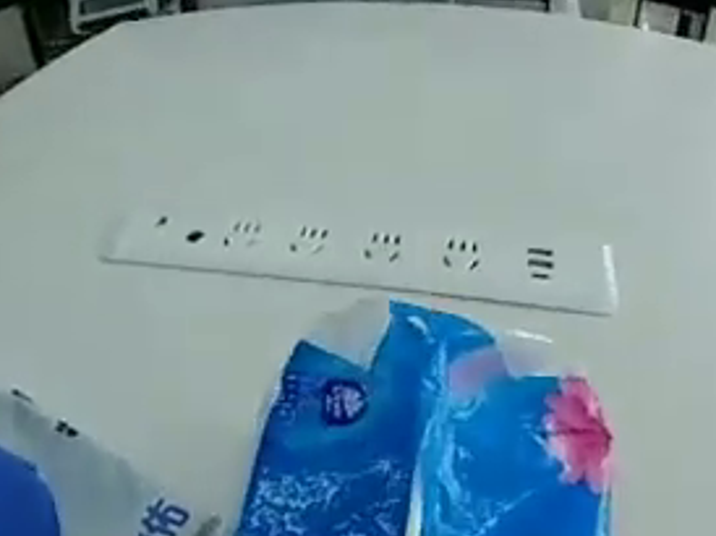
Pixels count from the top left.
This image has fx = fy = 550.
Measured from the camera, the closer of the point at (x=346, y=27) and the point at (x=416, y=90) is the point at (x=416, y=90).
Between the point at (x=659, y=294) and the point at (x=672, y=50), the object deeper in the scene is the point at (x=672, y=50).
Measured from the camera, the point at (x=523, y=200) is 35 centimeters away.
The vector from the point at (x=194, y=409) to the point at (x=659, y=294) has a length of 26 centimeters.
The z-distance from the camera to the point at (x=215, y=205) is 37 centimeters.
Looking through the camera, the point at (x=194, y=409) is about 24 centimeters away.
